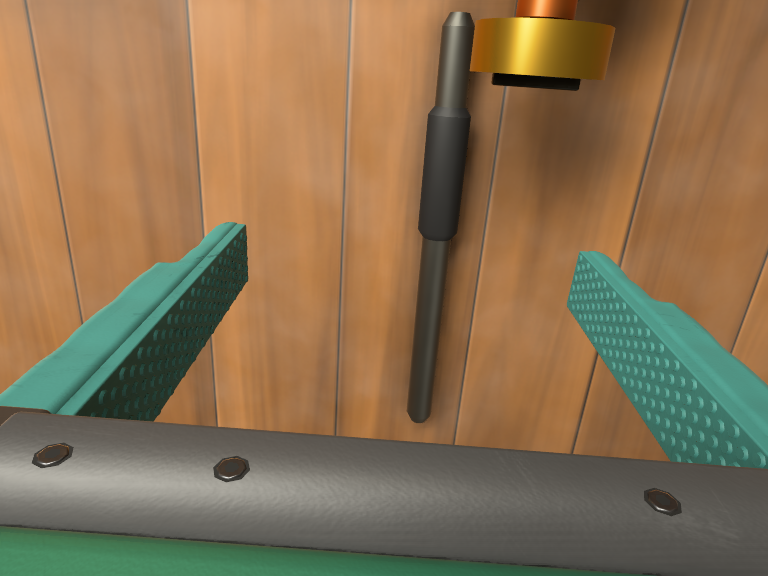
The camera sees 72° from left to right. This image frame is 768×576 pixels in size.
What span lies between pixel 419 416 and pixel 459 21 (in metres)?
0.22

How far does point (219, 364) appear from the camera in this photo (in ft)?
1.10

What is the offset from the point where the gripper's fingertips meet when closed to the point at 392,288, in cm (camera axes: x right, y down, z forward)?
(-0.5, 0.9, 10.3)

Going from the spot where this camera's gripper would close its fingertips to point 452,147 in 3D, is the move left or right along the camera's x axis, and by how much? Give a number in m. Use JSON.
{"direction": "right", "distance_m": 0.024}

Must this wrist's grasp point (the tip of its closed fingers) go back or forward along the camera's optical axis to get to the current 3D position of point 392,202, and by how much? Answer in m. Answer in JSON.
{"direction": "forward", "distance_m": 0.083}

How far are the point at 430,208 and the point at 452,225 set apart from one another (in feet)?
0.05

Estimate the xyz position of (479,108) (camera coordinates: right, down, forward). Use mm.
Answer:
(49, -93, 271)

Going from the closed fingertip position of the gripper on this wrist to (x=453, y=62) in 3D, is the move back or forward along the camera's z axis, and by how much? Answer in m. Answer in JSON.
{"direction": "forward", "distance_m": 0.040}

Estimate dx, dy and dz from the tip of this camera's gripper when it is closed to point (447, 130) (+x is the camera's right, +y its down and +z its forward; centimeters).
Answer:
(2.1, -6.8, 4.9)

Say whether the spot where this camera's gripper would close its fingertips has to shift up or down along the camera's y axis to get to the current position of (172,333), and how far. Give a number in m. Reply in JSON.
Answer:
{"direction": "down", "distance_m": 0.021}

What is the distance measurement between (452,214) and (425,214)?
14mm

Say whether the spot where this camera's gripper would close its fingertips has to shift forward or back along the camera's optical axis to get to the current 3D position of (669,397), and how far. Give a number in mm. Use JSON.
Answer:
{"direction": "back", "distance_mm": 74}

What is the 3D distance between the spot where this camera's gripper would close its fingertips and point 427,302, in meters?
0.09

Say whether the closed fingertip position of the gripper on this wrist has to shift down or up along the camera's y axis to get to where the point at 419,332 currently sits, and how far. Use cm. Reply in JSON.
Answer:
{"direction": "down", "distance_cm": 3.5}

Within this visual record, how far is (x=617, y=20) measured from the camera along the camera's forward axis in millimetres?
253

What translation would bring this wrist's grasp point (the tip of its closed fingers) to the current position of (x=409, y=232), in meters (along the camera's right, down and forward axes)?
(0.004, -0.023, 0.090)

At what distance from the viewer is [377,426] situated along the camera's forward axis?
350 mm

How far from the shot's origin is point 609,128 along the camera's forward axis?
0.894 feet

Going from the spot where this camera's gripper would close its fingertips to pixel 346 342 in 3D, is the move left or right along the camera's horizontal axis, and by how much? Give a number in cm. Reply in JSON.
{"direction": "left", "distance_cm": 3.4}

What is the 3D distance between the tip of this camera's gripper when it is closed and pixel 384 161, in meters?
0.10
